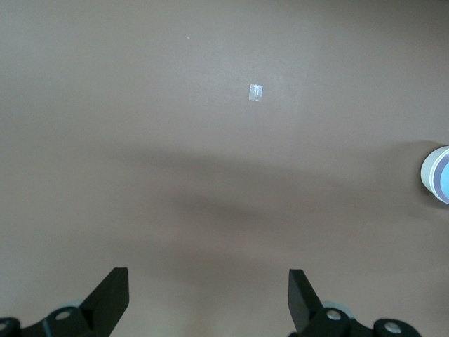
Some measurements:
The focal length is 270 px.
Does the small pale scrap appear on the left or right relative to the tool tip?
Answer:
right
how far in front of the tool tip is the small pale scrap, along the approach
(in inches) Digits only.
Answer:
14.7
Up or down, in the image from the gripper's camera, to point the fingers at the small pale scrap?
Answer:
up
